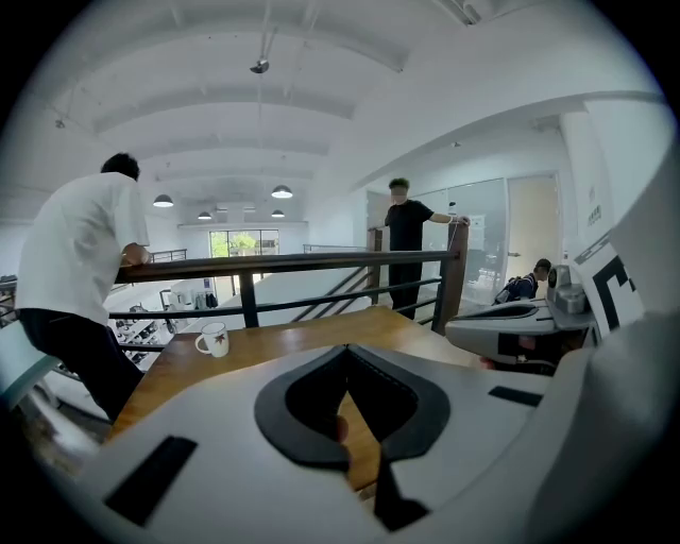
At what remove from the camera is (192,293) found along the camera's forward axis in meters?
4.076

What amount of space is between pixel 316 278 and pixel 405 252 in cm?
140.8

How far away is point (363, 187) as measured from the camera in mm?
3239

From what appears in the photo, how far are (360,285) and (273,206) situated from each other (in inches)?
163.63

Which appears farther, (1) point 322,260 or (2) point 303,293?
(2) point 303,293

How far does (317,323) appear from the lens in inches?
26.06

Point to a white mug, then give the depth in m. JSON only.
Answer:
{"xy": [216, 339], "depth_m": 0.378}

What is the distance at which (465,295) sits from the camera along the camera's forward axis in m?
3.061

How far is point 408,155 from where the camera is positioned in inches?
65.93

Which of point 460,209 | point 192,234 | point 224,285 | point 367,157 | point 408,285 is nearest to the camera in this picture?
point 408,285

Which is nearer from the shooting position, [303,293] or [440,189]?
[303,293]

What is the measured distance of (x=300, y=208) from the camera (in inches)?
203.29

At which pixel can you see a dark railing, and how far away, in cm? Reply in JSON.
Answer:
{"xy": [319, 265], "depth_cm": 73.5}

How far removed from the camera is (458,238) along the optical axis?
128.5 centimetres

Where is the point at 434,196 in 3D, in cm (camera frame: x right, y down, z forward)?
(229.0, -178.9, 342.6)

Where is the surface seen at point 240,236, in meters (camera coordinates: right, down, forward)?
(-3.259, -1.058, 4.700)

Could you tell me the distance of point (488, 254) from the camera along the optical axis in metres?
2.564

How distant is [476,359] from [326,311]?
2.043m

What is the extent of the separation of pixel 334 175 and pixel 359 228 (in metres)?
1.328
